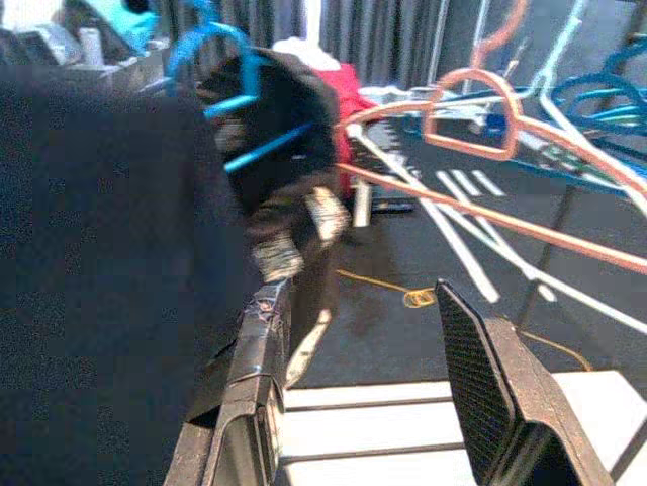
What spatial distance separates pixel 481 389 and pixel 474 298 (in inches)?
0.88

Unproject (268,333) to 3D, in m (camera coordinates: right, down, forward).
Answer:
(-0.011, 0.019, 0.083)

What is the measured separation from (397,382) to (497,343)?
965 millimetres

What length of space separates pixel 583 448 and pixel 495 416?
1.3 centimetres

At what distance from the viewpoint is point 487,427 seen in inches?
2.94

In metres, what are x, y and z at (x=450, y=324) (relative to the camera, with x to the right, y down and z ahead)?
(0.031, 0.021, 0.098)

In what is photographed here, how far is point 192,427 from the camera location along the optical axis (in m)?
0.068

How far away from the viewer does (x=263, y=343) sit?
80 mm

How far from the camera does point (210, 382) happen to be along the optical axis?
2.97 inches

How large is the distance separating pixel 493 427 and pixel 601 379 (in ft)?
3.837

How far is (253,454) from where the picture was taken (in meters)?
0.070

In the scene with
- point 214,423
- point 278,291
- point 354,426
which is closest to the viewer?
point 214,423

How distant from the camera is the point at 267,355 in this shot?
0.255ft

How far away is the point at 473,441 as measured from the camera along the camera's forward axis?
0.268 ft

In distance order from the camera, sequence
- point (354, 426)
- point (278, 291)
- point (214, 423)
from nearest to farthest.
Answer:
point (214, 423), point (278, 291), point (354, 426)

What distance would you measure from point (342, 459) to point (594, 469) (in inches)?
35.63

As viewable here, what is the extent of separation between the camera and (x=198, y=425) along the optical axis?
0.068 metres

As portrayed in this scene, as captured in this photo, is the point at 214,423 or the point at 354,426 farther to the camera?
the point at 354,426

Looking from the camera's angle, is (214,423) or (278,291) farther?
(278,291)

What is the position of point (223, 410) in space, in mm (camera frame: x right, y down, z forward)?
(-16, 29, 67)

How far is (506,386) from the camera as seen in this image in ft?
0.230

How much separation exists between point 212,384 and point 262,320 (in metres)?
0.017
